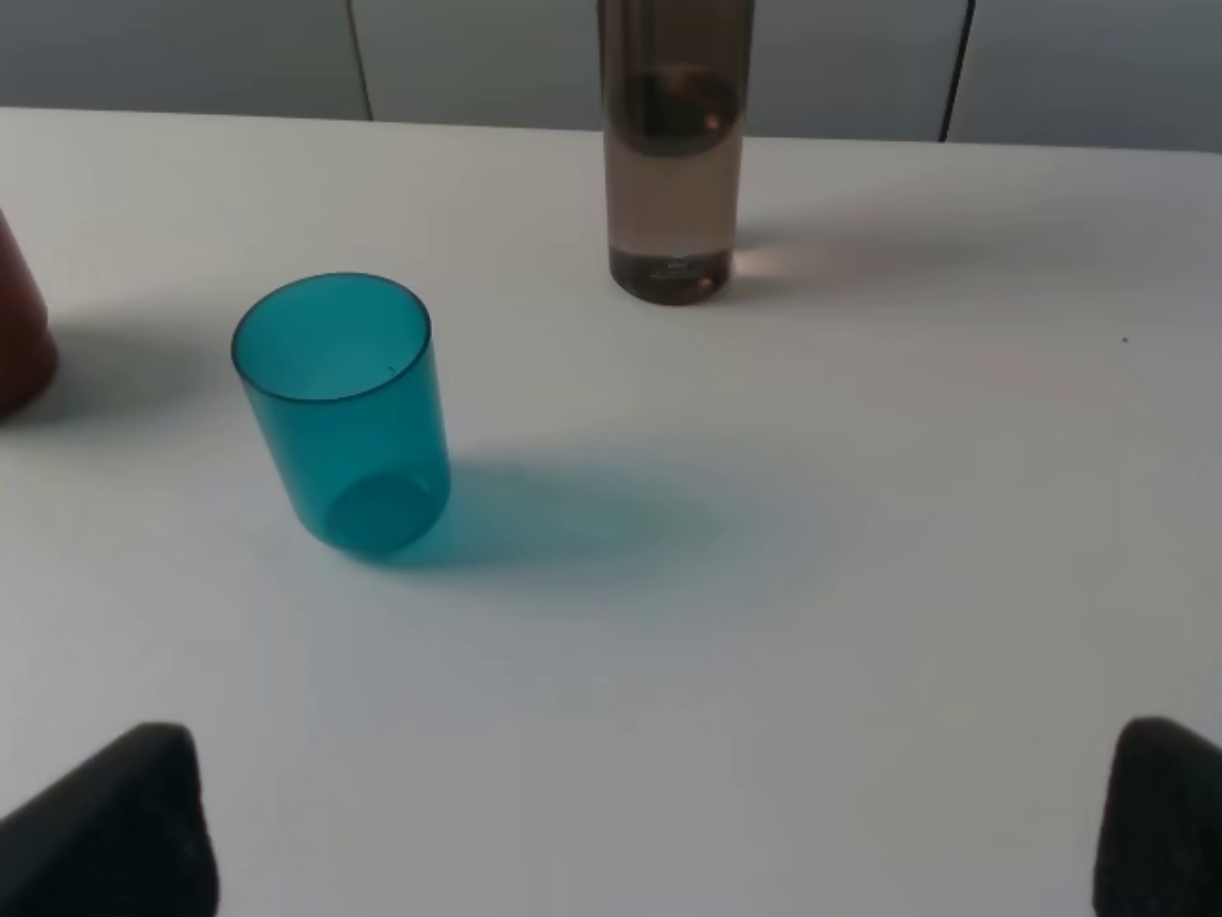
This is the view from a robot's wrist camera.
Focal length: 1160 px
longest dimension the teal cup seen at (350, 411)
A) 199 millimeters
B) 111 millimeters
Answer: B
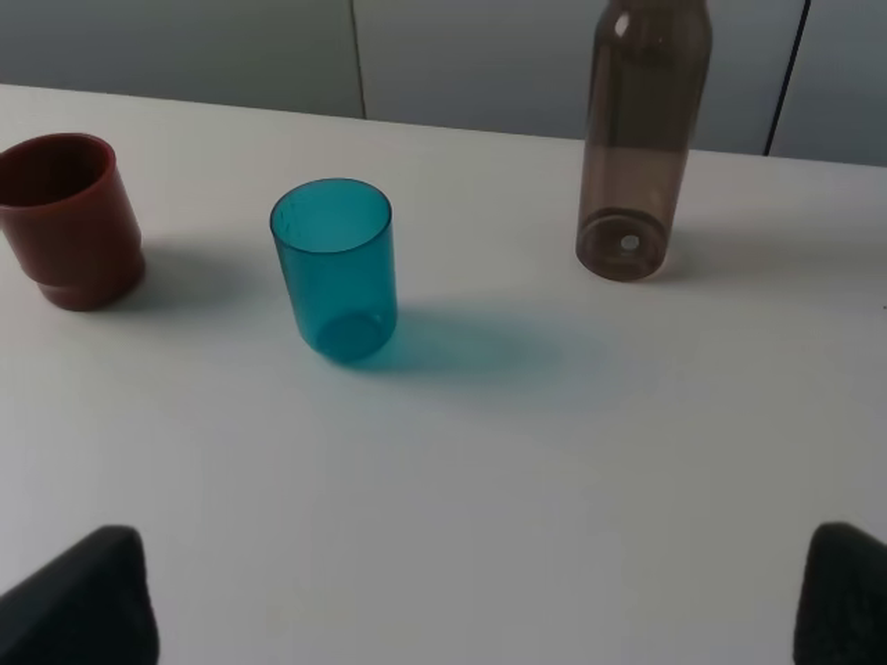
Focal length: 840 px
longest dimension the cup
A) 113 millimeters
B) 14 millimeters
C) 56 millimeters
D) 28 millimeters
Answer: A
